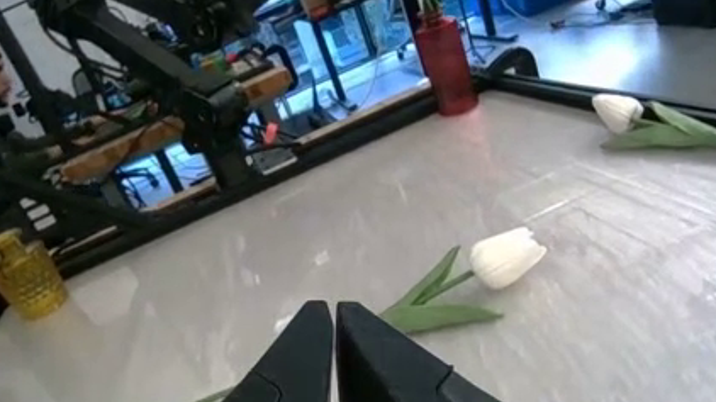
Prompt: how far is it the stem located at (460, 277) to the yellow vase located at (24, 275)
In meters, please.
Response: approx. 0.499 m

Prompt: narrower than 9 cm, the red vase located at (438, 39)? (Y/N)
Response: Y

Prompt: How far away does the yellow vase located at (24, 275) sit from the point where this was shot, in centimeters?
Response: approx. 63.7 cm

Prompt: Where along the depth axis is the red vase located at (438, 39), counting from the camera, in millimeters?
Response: approx. 626 mm

